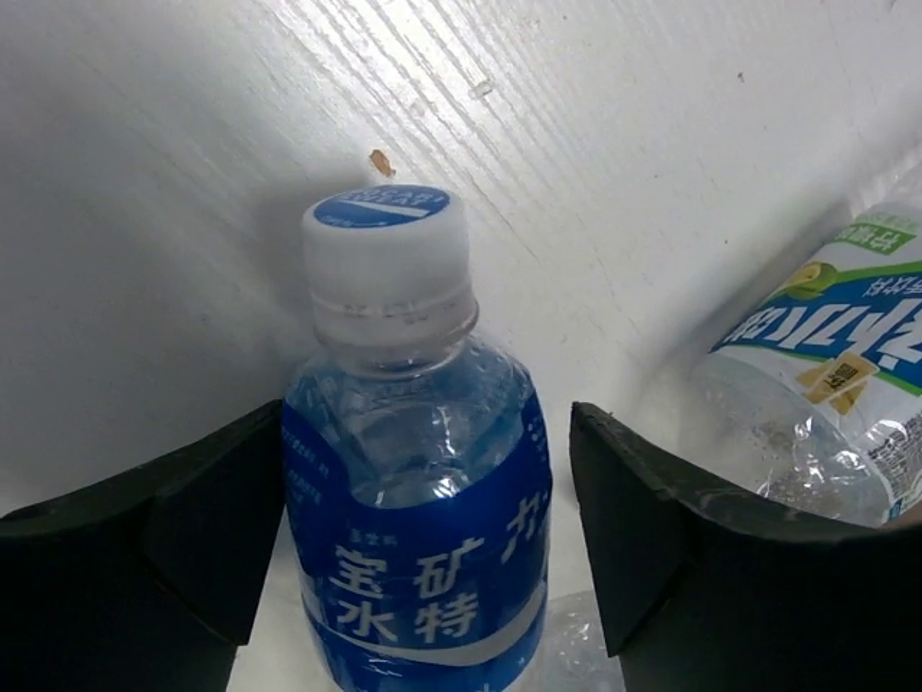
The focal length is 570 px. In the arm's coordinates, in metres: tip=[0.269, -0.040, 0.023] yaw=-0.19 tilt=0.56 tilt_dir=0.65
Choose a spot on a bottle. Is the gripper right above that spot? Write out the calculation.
Bottle: at (418, 467)
Going straight down, the gripper lands at: (429, 415)
Offset right in the picture ≈ -0.018 m
Offset up in the picture ≈ 0.021 m (measured parallel to the ground, though from here the point appears below the landing spot)
Picture right, in the arm's axes = (cos(yaw), sin(yaw)) = (cos(-0.19), sin(-0.19)) = (0.982, -0.189)
Picture up, in the arm's axes = (-sin(yaw), cos(yaw)) = (0.189, 0.982)
Move = offset right × picture right + offset up × picture up = -0.018 × (0.982, -0.189) + 0.021 × (0.189, 0.982) = (-0.014, 0.024) m
Goal = tip + move = (0.269, -0.040) + (-0.014, 0.024) = (0.255, -0.016) m
Length of the move = √((-0.014)² + 0.024²) = 0.028 m
Lined up (within 0.02 m)? 0.028 ≥ 0.02, so no
